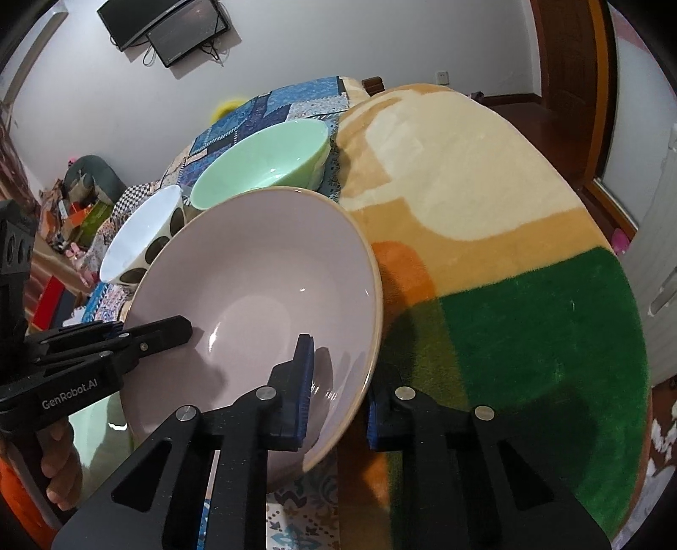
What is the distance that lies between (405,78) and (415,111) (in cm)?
145.9

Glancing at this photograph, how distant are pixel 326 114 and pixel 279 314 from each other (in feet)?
1.32

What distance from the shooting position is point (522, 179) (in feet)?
0.41

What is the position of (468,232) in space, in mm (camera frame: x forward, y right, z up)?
(128, 75, 27)

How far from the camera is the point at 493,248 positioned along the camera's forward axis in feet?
0.38

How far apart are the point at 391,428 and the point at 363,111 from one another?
0.936 ft

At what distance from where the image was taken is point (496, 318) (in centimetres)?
10.1

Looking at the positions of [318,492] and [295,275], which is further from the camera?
[295,275]

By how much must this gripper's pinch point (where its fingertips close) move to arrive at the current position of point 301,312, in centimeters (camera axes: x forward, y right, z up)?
(1.7, -1.8, 1.9)

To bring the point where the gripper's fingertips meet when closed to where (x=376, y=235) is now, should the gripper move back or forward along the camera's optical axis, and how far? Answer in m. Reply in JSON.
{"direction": "forward", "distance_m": 0.029}

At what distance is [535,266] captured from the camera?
102mm

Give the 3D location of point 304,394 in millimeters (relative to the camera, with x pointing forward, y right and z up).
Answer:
(81, -9, -38)

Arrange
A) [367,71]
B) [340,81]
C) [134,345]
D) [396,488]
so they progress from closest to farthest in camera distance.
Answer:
[396,488]
[134,345]
[340,81]
[367,71]

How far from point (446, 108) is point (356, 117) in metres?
0.10

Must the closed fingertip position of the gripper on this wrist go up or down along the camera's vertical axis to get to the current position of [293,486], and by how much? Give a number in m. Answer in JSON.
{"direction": "down", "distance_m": 0.059}

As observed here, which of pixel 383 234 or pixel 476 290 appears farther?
pixel 383 234

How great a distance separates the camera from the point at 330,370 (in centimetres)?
11.9

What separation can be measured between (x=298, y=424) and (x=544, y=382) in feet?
0.33

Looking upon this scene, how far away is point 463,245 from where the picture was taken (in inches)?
4.98

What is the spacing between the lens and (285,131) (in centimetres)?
25.0

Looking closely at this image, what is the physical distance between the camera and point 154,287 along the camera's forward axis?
0.15m

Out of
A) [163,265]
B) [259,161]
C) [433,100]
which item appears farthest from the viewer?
[259,161]

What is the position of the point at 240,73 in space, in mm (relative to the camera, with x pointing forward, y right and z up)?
(1014, -490, 1120)

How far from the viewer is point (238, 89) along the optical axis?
42.65 inches

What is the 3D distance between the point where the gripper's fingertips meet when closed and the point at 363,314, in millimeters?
41

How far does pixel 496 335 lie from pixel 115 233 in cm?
120.5
